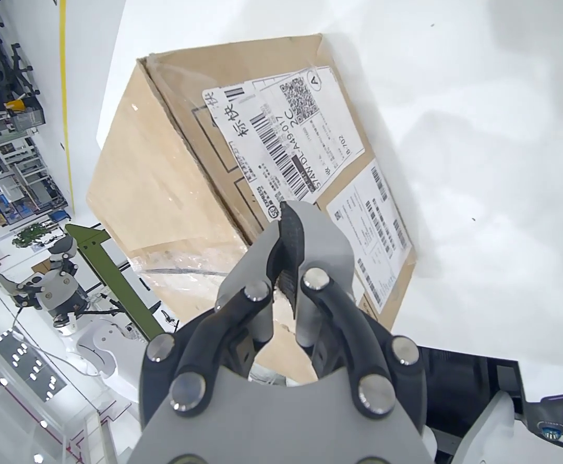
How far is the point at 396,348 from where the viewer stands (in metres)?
0.070

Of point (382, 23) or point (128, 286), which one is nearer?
point (382, 23)

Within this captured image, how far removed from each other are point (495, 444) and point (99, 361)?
2.640ft

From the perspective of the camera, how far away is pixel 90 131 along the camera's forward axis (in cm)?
248.0

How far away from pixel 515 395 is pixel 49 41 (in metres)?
3.696

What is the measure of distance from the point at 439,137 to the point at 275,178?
0.469 feet

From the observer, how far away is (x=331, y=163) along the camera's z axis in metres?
0.177

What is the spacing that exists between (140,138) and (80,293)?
1.669 feet

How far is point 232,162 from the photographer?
0.125m

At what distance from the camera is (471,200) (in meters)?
0.195

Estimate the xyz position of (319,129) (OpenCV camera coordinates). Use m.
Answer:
(0.025, -0.073, 0.173)

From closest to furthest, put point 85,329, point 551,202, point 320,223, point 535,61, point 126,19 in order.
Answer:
point 320,223 < point 535,61 < point 551,202 < point 126,19 < point 85,329

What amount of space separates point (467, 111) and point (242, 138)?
0.533ft

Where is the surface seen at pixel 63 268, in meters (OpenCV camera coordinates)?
(-0.413, 0.070, 0.465)

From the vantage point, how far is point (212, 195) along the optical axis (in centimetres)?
11.9

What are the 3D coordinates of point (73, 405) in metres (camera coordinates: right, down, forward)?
(-4.706, 3.932, 5.447)

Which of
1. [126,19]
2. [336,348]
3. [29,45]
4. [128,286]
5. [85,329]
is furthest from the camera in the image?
[29,45]

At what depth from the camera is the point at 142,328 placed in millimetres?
841

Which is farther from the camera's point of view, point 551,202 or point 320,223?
point 551,202

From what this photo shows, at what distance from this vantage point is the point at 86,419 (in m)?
5.517

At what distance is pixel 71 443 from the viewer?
5.145 m

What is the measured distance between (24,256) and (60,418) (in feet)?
11.894

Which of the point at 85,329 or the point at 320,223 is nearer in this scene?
the point at 320,223
